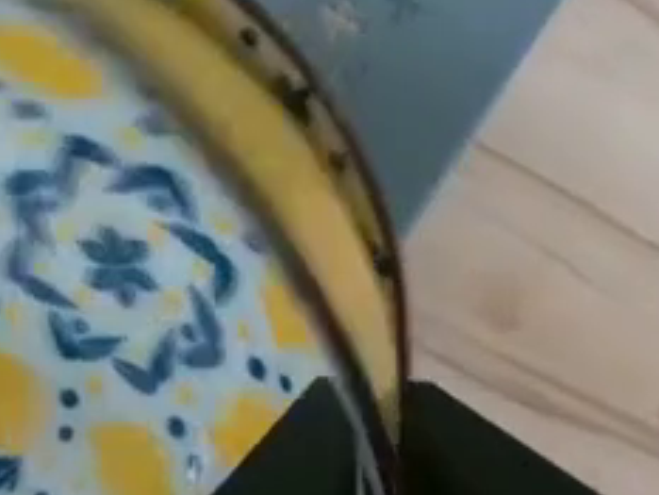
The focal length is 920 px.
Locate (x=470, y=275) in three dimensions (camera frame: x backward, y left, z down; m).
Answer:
(-0.317, -0.048, 0.010)

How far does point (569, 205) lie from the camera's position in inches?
12.21

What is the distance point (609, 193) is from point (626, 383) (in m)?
0.069

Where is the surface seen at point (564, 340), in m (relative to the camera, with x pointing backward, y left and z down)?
(-0.323, -0.081, 0.033)

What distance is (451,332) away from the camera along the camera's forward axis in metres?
0.322

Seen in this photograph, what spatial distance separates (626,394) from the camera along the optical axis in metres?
0.329

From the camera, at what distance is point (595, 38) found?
0.296 meters

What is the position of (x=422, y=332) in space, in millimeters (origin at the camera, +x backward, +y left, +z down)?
(-322, -32, 30)

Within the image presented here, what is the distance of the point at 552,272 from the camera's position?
12.46 inches

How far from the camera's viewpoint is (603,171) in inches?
12.09

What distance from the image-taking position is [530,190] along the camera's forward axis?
1.013 feet

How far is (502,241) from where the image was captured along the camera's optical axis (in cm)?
31.4

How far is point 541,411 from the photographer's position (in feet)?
1.084
